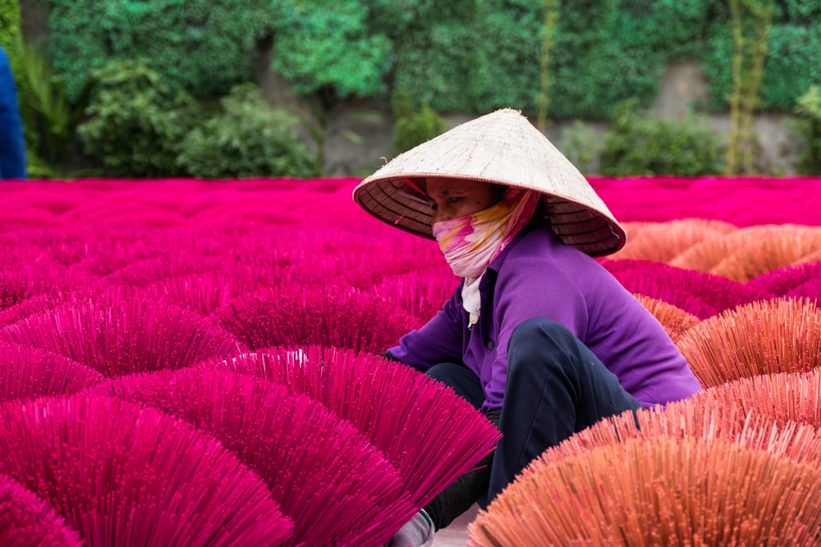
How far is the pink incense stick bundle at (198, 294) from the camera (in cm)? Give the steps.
Endpoints: (147, 287), (249, 291)
Real size ≈ 35.6 cm
Apparent size = √((249 − 147)² + (291 − 287)²) = 102 px
Focal length ≈ 1080 px
Depth = focal length × real size / apparent size = 1080 × 35.6 / 102 = 376.9 cm
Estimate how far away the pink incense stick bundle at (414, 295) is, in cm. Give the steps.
Endpoints: (384, 277), (440, 309)
Real size ≈ 24.0 cm
Apparent size = √((440 − 384)² + (309 − 277)²) = 64 px
Depth = focal length × real size / apparent size = 1080 × 24.0 / 64 = 405.0 cm
